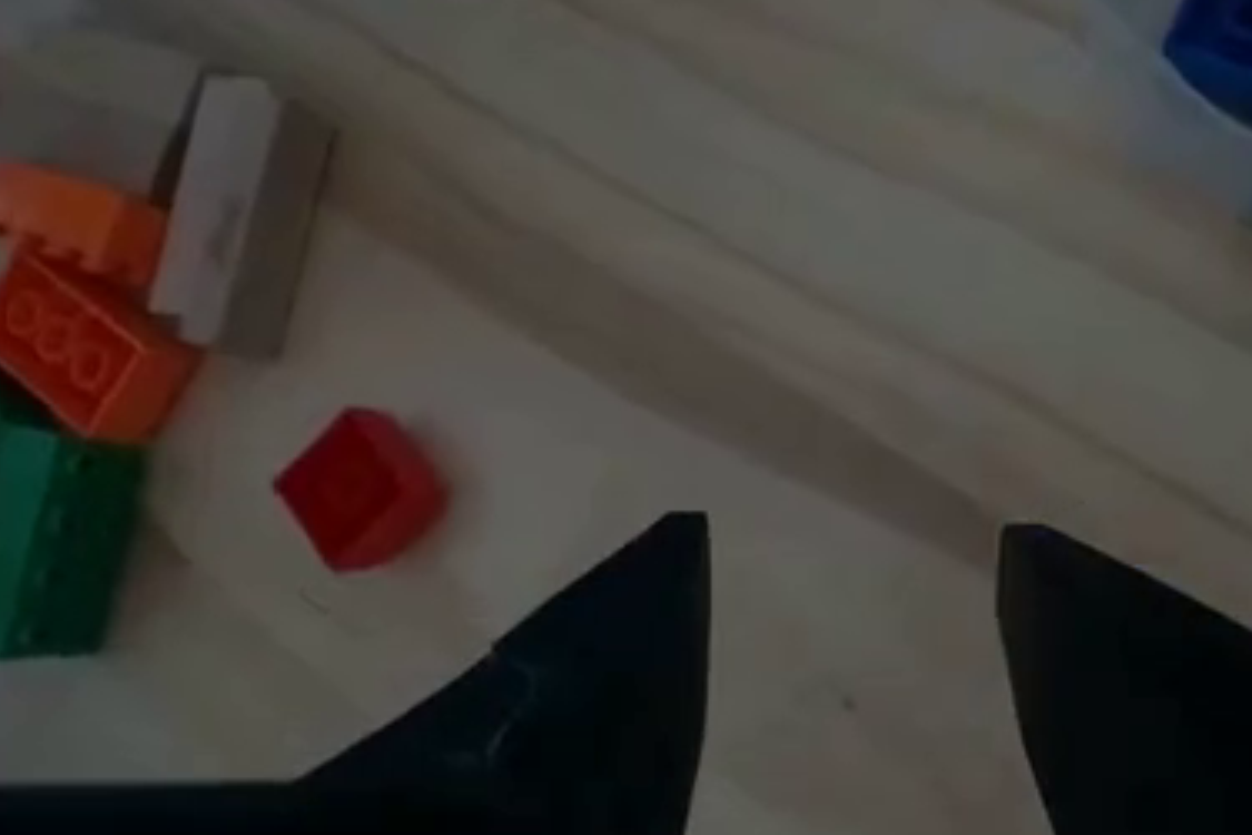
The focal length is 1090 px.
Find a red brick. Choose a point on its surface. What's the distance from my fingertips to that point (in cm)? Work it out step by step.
Where the fingertips would meet: pixel (869, 554), depth ~ 10.9 cm
Red brick: pixel (358, 485), depth ~ 28.5 cm
Forward = object depth - fingertip depth = 28.5 - 10.9 = 17.6 cm
Right of the fingertips ~ -11.7 cm
Down from the fingertips ~ 1.2 cm
Distance = sqrt(forward**2 + right**2 + down**2) = sqrt(17.6**2 + (-11.7)**2 + 1.2**2) = 21.2 cm
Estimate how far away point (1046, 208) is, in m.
0.275
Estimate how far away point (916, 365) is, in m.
0.277
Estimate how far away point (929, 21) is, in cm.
29.3
